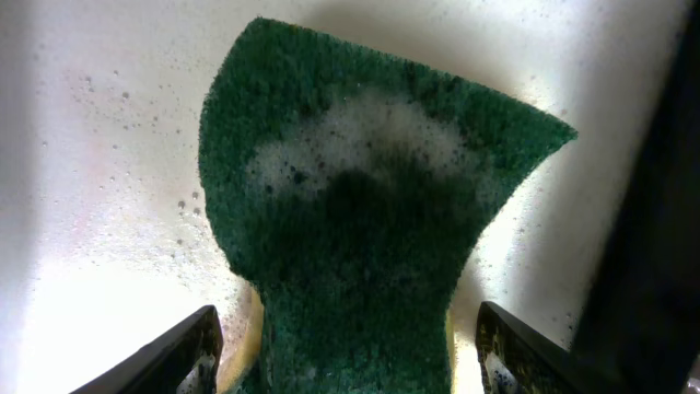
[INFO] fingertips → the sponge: 1.8 inches
